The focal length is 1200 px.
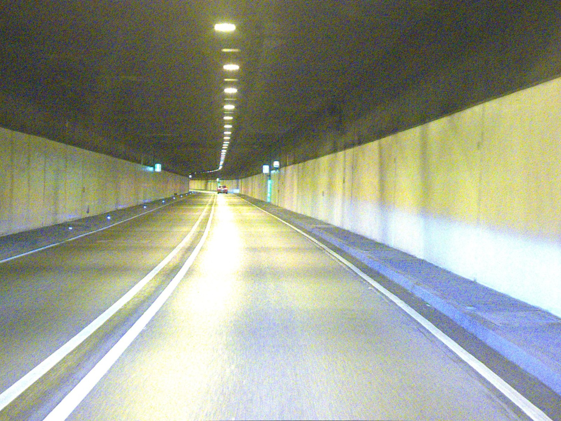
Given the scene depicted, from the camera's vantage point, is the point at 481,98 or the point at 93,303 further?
the point at 481,98

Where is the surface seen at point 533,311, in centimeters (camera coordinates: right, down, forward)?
(288, 114, 1363)

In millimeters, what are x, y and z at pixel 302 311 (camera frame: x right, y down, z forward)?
(265, 1226, 14709)

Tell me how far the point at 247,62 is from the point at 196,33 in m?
5.11

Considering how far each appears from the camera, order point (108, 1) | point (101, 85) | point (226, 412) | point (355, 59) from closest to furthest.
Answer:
1. point (226, 412)
2. point (108, 1)
3. point (355, 59)
4. point (101, 85)

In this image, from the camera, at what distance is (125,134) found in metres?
61.1

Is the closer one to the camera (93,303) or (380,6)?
(93,303)

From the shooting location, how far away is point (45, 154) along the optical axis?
35139mm

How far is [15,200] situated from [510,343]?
21.7 metres

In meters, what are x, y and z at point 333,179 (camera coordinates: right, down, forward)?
(2.14, -1.24, 48.66)

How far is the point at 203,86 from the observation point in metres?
42.0

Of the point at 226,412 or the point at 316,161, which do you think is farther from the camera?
the point at 316,161

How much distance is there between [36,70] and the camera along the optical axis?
3317cm

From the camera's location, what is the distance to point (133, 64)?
3442cm

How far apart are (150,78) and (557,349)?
29765 millimetres

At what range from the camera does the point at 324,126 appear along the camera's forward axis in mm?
56050

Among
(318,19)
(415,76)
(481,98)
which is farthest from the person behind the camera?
(415,76)

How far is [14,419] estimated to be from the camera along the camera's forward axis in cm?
778

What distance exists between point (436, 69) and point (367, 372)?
14.1 m

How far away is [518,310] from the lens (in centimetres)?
1370

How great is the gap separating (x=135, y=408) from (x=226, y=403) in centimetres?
66

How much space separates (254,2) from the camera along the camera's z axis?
22374 mm

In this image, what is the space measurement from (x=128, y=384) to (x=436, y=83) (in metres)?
15.3
